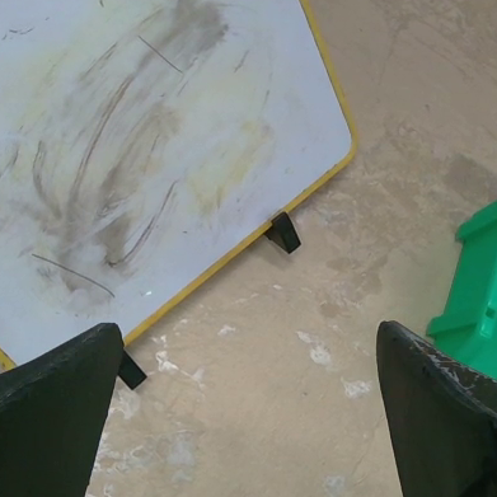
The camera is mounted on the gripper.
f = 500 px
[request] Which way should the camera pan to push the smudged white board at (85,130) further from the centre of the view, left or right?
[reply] right
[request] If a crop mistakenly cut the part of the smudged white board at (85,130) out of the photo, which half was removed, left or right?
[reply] left
